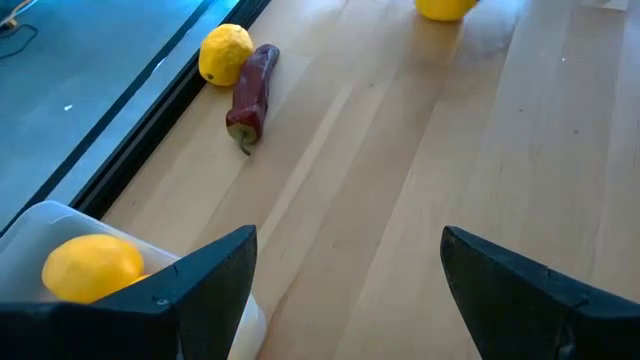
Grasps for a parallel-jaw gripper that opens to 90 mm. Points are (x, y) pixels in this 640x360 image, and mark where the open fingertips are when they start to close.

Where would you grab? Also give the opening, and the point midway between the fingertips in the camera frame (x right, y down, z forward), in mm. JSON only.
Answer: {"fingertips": [[199, 80], [278, 75]], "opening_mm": 86, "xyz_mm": [-88, -109, 334]}

